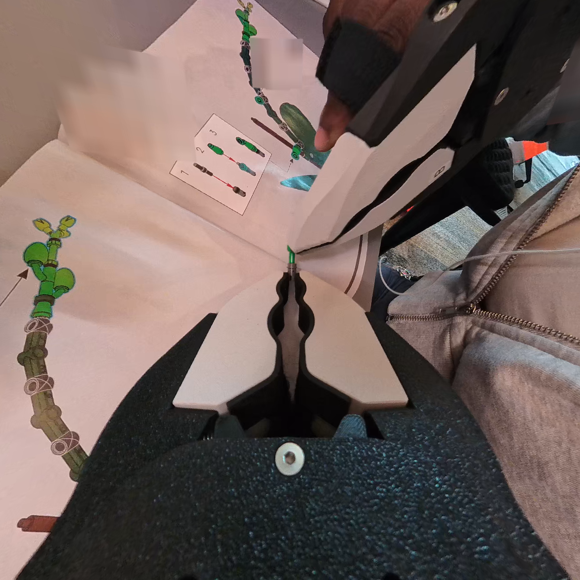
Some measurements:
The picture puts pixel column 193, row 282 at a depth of 0.123 m.
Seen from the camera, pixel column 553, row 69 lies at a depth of 0.104 m.
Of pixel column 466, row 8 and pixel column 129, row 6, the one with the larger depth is pixel column 129, row 6.
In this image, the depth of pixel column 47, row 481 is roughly 0.086 m.
